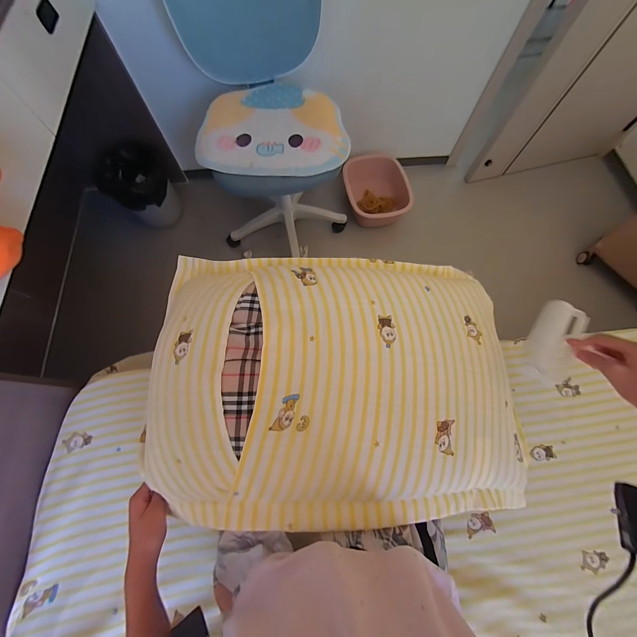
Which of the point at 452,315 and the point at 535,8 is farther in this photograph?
the point at 535,8

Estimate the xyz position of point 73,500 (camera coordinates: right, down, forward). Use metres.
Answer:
(-0.441, 0.326, 0.486)

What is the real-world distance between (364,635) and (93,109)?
1.410m

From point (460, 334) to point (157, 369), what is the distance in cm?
50.4

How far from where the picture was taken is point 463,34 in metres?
1.039

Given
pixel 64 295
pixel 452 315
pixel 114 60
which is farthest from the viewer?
pixel 64 295

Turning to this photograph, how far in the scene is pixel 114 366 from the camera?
656 millimetres

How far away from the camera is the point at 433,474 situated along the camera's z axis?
385mm

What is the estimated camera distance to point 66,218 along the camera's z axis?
43.09 inches

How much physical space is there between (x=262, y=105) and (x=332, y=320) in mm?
831

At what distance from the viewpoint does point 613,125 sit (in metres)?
1.385

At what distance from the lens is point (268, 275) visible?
0.461 metres

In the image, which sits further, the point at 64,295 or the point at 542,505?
the point at 64,295

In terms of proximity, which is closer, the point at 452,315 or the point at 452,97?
the point at 452,315

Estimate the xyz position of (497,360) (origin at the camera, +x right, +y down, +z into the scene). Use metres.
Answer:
(0.319, 0.075, 0.481)

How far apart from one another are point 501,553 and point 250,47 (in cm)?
140.7

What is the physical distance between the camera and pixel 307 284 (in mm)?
451

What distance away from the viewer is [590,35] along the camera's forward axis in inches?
33.80

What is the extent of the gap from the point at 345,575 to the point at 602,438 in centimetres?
58.3

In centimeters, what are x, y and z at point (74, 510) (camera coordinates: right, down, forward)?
(-43.2, 33.9, 47.9)

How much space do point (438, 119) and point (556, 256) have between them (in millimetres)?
837

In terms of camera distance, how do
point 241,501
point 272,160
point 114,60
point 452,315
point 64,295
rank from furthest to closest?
1. point 64,295
2. point 114,60
3. point 272,160
4. point 452,315
5. point 241,501

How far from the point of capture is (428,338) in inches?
17.40
